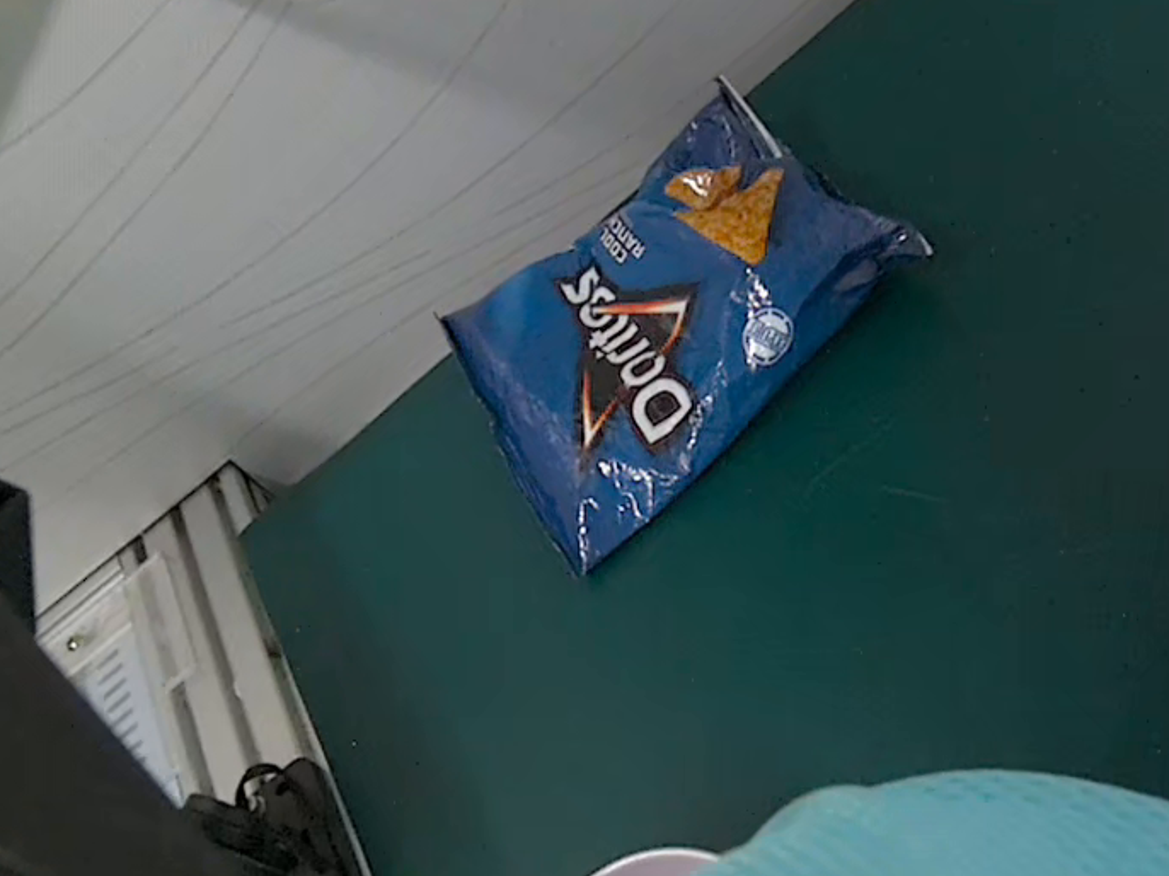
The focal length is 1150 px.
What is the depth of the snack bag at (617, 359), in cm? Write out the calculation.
Real span ≈ 19.9 cm
Opposite edges: (506, 454), (823, 184)
Span in the image = √((823 - 506)² + (454 - 184)²) = 416 px
Distance = focal length · real span / span in the image = 1150 · 19.9 / 416 = 55.0 cm
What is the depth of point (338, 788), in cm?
57.4
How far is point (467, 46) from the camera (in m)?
0.62
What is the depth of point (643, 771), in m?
0.51
